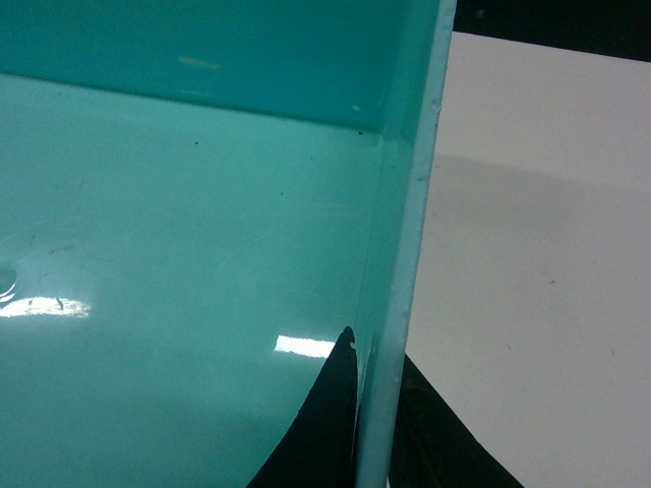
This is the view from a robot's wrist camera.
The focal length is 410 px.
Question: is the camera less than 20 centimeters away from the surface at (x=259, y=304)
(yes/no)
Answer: Yes.

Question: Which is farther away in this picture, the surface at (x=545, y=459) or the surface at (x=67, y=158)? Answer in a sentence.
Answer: That's the surface at (x=67, y=158).

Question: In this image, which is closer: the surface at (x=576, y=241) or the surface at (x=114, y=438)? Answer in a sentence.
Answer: The closer one is the surface at (x=114, y=438).

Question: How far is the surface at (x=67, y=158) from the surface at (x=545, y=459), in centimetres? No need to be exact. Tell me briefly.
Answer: approx 24 centimeters

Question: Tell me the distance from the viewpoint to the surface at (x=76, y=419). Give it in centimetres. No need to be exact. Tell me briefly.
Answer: Looks like 15 centimeters.

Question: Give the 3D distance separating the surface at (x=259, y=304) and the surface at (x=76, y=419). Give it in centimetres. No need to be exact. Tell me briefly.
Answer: Looks like 8 centimeters.

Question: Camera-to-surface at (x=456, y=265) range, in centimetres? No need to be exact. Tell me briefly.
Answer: Depth: 18 centimeters.

